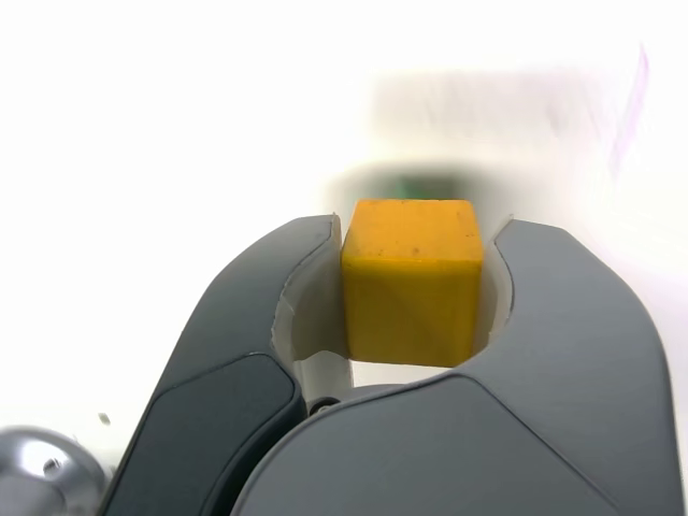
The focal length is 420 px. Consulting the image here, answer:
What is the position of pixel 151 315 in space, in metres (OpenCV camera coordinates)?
(-0.129, 0.039, 0.285)

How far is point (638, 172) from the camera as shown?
218 mm

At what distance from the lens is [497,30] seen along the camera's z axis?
19.3 centimetres

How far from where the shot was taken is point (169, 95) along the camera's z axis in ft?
0.716

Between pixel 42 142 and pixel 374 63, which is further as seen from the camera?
pixel 42 142

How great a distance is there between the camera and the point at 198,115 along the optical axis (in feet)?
0.728

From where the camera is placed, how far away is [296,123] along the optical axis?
8.65 inches

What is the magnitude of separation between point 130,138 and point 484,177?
19.5cm

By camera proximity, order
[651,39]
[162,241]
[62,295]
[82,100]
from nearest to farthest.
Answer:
[651,39]
[82,100]
[162,241]
[62,295]

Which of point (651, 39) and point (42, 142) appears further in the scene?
point (42, 142)

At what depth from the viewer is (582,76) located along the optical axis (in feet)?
0.655

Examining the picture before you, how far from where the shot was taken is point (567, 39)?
0.632 feet

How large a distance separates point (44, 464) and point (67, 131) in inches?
10.94

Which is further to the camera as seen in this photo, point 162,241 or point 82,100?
point 162,241

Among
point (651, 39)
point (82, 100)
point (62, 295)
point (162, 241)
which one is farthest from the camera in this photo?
point (62, 295)

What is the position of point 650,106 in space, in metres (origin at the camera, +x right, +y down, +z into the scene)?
(0.152, -0.074, 0.203)

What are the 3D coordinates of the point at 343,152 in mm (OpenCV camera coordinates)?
(2, -57, 225)

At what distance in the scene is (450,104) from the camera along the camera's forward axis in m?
0.210

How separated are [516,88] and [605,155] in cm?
6.0

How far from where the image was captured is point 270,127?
22.2 cm

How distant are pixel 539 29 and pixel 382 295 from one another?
0.161 meters

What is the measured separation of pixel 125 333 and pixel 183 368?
25.4 cm

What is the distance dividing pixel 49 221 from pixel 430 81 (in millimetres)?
240
